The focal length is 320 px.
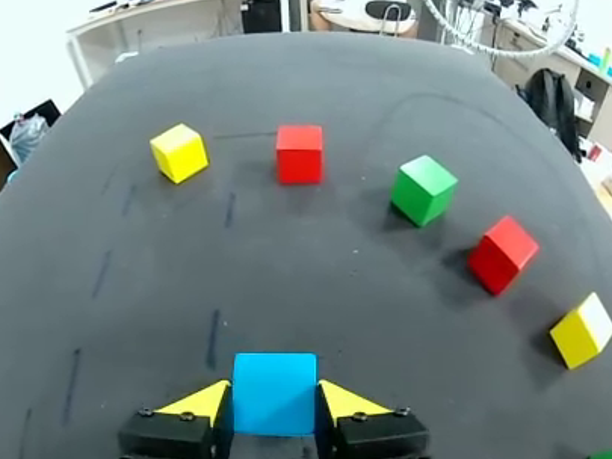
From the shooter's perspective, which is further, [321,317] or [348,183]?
[348,183]

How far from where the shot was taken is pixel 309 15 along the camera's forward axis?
1.95 m

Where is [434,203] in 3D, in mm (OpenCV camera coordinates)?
(81, -18, 188)

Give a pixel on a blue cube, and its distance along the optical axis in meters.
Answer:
[275,390], 0.100 meters

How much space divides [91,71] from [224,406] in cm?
306.1

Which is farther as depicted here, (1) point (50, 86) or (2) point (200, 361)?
(1) point (50, 86)

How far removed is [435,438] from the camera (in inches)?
4.66

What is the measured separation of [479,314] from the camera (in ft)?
0.53

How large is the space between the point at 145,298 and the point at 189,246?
0.141ft

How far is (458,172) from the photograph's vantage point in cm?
24.3

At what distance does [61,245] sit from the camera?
19.1 centimetres

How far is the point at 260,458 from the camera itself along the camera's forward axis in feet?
0.37

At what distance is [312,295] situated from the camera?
0.17 m

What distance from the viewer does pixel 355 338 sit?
15.3cm

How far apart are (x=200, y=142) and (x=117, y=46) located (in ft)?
10.47

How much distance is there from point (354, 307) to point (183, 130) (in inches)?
7.00

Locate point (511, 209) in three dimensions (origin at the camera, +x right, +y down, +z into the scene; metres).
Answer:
(0.167, -0.021, 0.220)

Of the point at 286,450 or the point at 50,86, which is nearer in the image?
the point at 286,450
